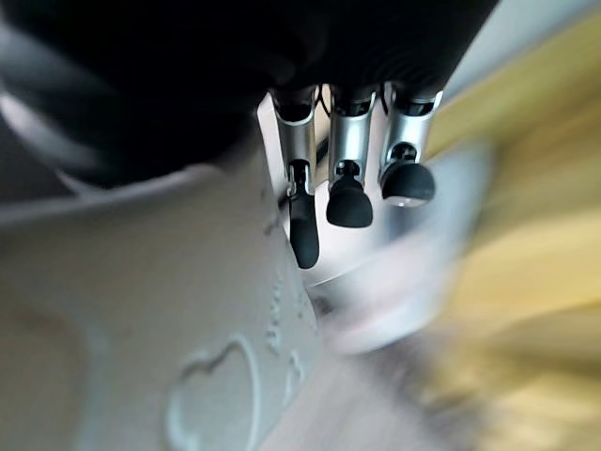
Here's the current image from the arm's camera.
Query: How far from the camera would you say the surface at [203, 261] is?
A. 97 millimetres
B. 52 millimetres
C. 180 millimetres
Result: A. 97 millimetres
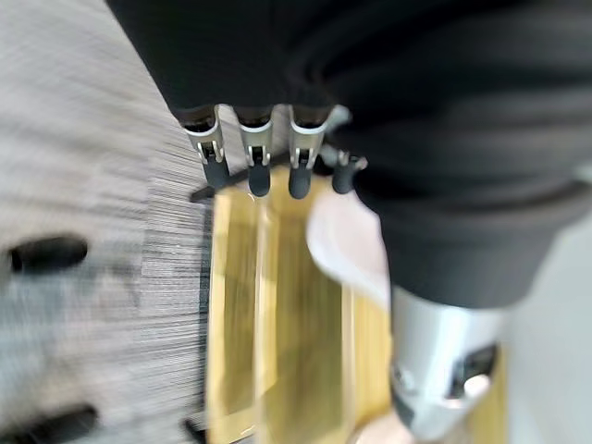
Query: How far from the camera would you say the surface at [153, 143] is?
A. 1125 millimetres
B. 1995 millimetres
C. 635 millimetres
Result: C. 635 millimetres
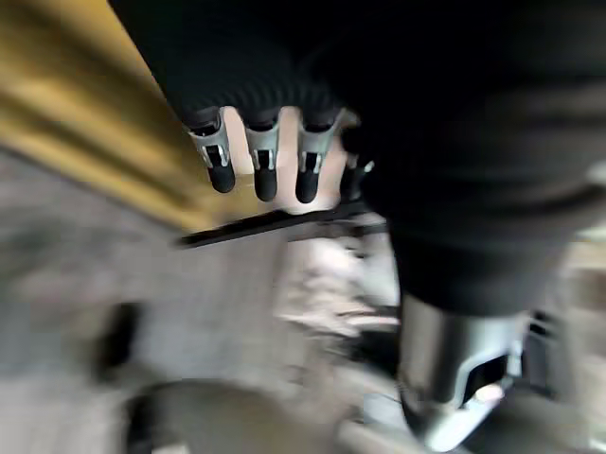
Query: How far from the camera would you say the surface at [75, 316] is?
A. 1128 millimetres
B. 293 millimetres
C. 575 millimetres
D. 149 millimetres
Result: C. 575 millimetres
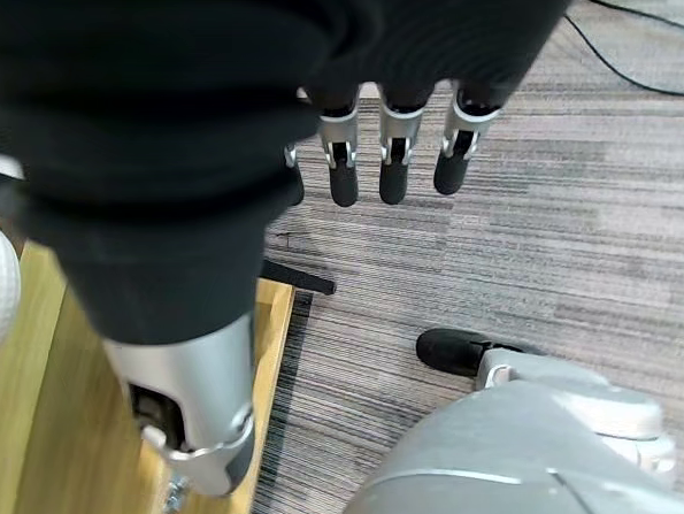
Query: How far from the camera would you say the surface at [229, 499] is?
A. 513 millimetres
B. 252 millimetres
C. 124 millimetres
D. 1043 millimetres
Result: A. 513 millimetres
